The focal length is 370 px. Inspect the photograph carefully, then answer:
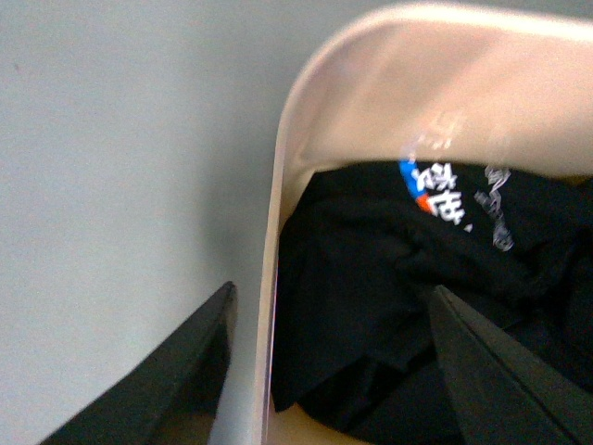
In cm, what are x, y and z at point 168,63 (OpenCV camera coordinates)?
(-12.8, -16.4, 36.6)

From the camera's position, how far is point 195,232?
0.353 metres

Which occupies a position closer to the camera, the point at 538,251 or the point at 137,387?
the point at 137,387

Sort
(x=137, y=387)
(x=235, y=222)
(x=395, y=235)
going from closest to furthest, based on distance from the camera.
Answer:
(x=137, y=387)
(x=395, y=235)
(x=235, y=222)

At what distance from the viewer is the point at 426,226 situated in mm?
304

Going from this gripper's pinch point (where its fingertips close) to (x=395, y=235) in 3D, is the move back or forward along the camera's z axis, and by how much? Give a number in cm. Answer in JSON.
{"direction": "forward", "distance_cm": 20.3}

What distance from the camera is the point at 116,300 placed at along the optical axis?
13.46 inches

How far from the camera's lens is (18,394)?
32.6 centimetres

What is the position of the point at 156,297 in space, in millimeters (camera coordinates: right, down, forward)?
(-131, 65, 345)

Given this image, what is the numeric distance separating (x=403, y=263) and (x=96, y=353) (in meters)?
0.285

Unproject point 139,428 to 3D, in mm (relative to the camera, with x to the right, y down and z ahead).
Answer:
(-26, 33, 60)

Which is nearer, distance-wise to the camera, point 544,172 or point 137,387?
point 137,387

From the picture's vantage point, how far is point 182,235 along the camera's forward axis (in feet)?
1.154

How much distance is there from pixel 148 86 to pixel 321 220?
0.222 metres

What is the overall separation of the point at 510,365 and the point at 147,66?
39.5cm

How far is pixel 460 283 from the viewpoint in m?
0.301

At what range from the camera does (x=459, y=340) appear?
0.284 ft

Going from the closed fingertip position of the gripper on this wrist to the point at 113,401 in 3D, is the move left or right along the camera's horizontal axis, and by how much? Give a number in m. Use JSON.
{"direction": "left", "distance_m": 0.042}

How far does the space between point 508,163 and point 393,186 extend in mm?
103

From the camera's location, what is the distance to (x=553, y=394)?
6.8 centimetres

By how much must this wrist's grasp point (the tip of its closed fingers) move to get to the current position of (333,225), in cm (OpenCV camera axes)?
(1.9, -2.0, 19.6)

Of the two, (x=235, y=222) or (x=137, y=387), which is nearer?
(x=137, y=387)

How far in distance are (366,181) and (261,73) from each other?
16.2 centimetres

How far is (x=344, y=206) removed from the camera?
30.0 centimetres

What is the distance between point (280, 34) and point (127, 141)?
0.617 feet

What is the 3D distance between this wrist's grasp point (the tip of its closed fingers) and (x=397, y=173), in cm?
23.6

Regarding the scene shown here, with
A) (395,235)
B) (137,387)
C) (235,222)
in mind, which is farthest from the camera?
(235,222)
